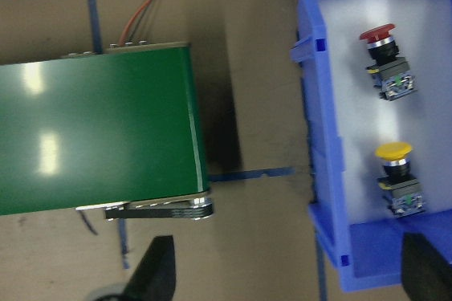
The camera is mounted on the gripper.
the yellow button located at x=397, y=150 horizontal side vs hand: right
